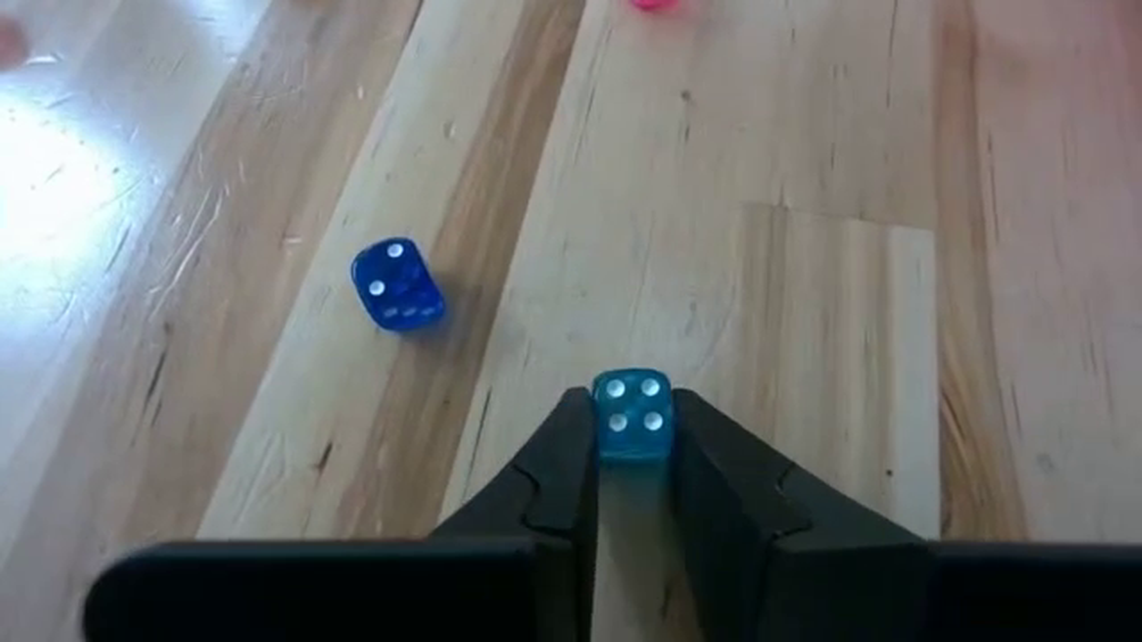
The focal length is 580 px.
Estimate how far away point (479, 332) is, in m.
0.11
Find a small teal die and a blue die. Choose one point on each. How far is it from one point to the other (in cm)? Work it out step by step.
Small teal die: at (628, 414), depth ~ 9.7 cm
Blue die: at (397, 284), depth ~ 10.6 cm
Difference across the image ~ 4.7 cm
Depth difference = 10.6 - 9.7 = 0.9 cm
Straight-line distance = sqrt(difference across the image**2 + depth difference**2) = sqrt(4.7**2 + 0.9**2) = 4.8 cm
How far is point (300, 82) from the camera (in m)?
0.13
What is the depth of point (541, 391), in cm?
11.0
